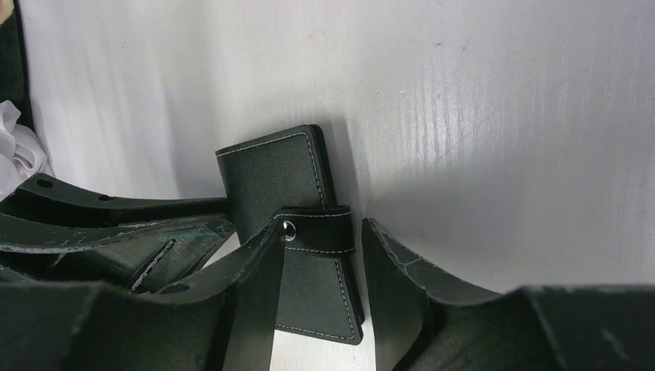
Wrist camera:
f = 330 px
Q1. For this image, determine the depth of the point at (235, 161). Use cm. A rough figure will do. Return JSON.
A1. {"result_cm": 18}

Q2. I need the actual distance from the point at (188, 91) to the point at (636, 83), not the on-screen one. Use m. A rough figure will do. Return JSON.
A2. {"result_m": 0.22}

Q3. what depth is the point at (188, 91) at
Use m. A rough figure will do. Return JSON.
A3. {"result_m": 0.22}

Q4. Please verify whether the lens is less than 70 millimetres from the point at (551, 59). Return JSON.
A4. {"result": false}

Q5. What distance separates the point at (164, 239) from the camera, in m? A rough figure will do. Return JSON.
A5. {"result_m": 0.19}

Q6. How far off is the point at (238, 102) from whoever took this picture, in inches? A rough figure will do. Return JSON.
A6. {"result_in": 8}

